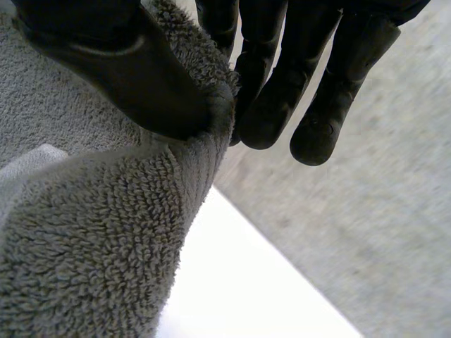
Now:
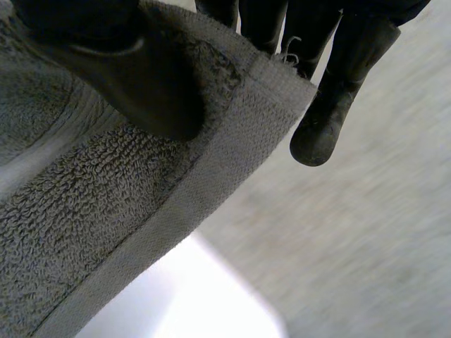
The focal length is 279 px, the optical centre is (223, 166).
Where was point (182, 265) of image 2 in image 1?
[302, 316]
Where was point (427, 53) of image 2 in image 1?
out of view
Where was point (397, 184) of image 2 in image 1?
out of view
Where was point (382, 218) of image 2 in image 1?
out of view
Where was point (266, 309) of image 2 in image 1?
out of view
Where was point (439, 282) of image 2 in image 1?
out of view
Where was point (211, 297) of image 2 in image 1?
out of view
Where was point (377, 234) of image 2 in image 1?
out of view
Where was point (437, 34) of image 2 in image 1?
out of view
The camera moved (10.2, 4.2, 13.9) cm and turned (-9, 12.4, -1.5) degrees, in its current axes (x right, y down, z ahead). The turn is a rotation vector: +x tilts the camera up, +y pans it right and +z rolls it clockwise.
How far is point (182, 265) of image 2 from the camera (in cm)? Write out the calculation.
Same point in image 1: (302, 316)
Lens distortion: small
Corrected for the turn = (302, 316) rotated by (9, -12.4, 1.5) degrees = (234, 261)
Parallax in x = 234 - 182 = 52 px
Pixels from centre = 234 - 223 = 11 px
Depth = (focal length * move right - pixels from centre * move ahead) / parallax = (279 * 10.2 - 11 * 13.9) / 52 = (2845.8 - 152.9) / 52 = 2692.9 / 52 = 51.8 cm
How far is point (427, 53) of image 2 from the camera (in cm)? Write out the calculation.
Same point in image 1: out of view, so can't triangulate
Estimated depth ~ 46.3 cm
